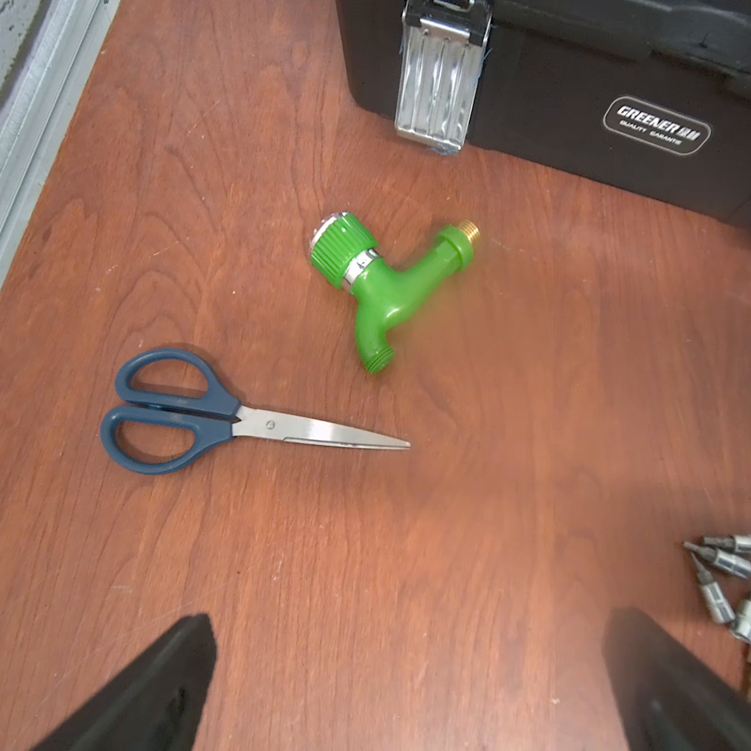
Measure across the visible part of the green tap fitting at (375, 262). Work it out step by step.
Actual span ~ 7.1 cm
Edge pixels: (325, 221), (425, 302)
Apparent span = sqrt((425 - 325)**2 + (302 - 221)**2) = 129 px
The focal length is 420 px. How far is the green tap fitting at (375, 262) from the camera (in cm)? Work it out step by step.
Depth = focal length * actual span / apparent span = 420 * 7.1 / 129 = 23.1 cm
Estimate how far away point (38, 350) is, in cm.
24.8
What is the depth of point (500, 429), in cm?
25.1
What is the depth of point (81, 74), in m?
0.323
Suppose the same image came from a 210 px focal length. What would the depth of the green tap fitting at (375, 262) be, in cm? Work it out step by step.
Depth = focal length * actual span / apparent span = 210 * 7.1 / 129 = 11.6 cm
